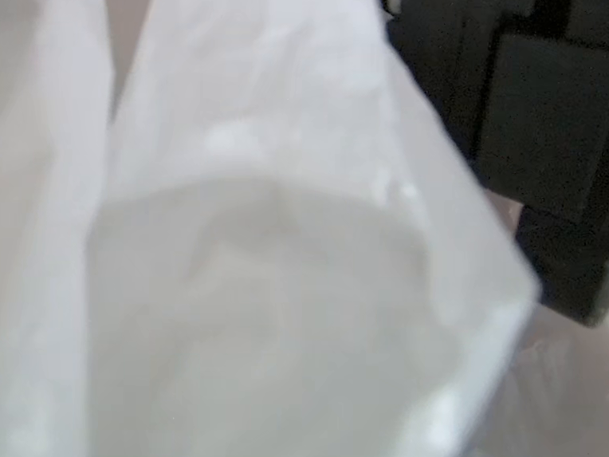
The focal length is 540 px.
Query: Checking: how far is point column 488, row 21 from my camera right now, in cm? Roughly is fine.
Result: 9 centimetres
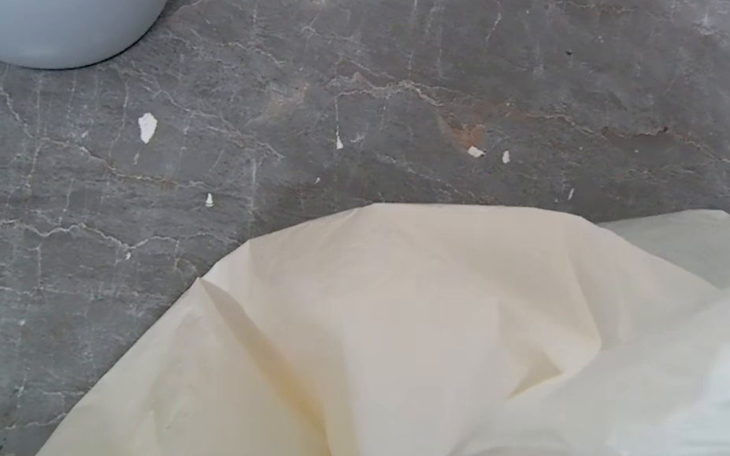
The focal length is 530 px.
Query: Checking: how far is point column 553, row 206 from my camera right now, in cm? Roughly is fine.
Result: 22 centimetres
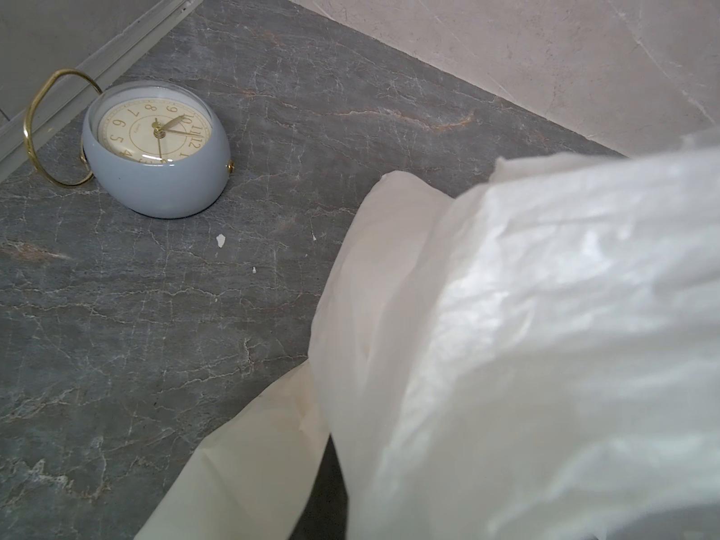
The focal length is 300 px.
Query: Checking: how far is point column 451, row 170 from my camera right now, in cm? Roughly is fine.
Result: 32 centimetres
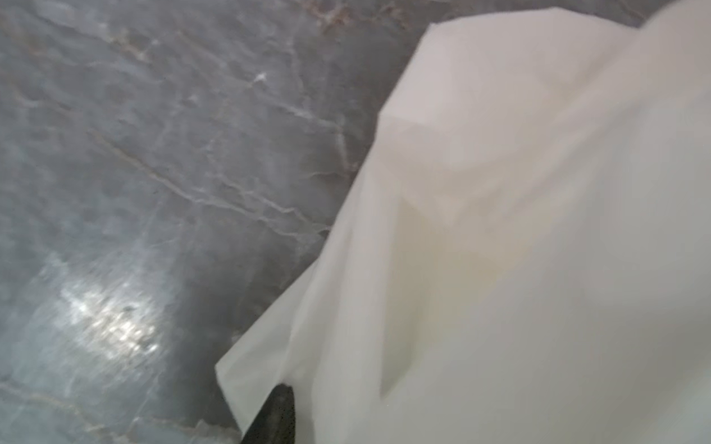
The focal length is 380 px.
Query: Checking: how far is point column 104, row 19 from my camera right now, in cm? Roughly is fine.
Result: 9 centimetres
